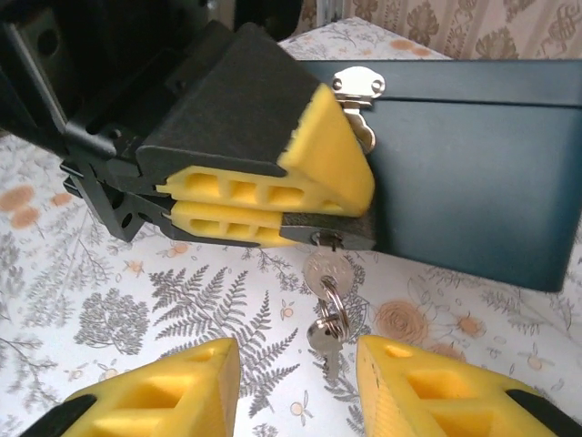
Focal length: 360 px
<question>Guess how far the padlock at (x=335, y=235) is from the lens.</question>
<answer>11.7 centimetres.</answer>
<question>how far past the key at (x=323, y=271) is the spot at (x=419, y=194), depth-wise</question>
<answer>2.1 centimetres.</answer>
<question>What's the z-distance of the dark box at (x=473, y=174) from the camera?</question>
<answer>12.6 centimetres.</answer>
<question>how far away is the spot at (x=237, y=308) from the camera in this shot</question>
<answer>30.0 centimetres.</answer>
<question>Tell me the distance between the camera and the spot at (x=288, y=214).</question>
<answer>11.7 centimetres.</answer>
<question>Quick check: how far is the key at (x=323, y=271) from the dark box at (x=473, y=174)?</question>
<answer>6.5 centimetres.</answer>
